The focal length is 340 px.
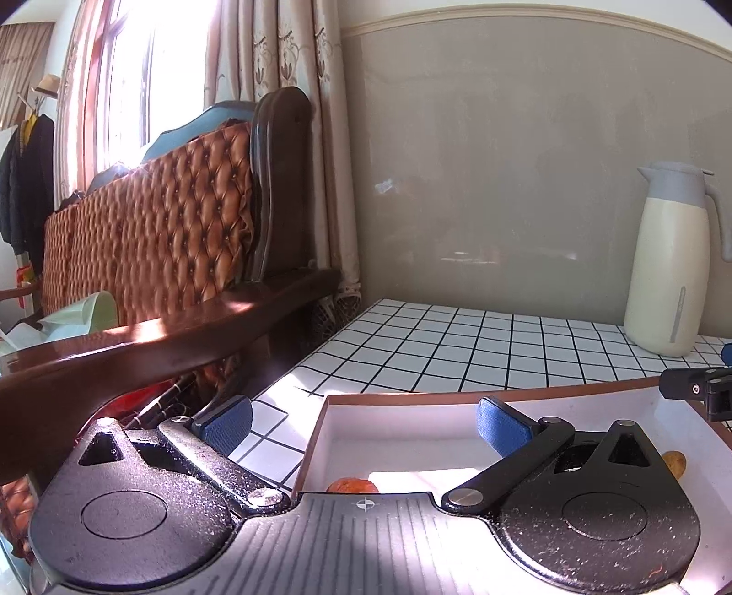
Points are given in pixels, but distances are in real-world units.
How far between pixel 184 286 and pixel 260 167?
24.5 centimetres

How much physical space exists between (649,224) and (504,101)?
0.302 metres

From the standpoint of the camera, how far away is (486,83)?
1.480 ft

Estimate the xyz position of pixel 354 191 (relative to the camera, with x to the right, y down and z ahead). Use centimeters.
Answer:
(-2.0, -23.4, 61.3)

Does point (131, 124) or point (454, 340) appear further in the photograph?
point (131, 124)

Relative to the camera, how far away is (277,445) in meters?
0.268

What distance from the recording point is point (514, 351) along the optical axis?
40.6 cm

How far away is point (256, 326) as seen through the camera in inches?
16.12

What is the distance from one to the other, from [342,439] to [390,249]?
43.1cm

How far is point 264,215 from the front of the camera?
50.1 cm

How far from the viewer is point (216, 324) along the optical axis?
353 mm

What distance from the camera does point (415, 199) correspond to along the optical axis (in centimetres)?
57.5

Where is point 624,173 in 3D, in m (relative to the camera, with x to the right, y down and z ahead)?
(0.419, -0.232, 0.401)

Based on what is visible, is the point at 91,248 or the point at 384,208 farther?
the point at 91,248

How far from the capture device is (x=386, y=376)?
36.9 centimetres

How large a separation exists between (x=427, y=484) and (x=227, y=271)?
0.428 metres

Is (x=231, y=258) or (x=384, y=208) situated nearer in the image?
(x=231, y=258)
